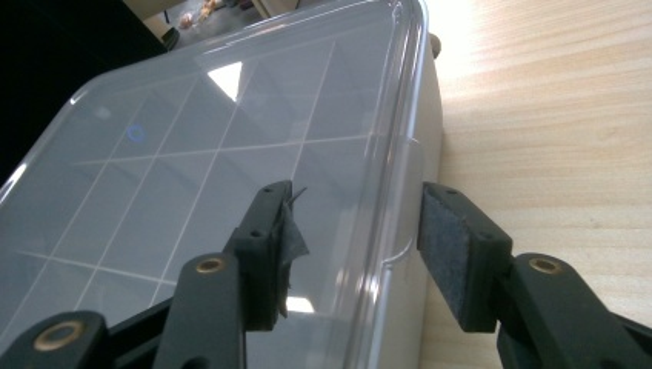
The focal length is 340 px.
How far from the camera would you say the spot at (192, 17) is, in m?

The camera is 2.017 m from the spot at (192, 17).

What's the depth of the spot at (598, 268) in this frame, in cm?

14.4 cm from the camera.

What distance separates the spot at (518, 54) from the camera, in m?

0.217 m or so.

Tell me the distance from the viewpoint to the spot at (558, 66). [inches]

Looks like 7.9 in.

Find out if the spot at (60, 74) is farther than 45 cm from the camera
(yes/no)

Yes

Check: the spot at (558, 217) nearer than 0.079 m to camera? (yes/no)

No

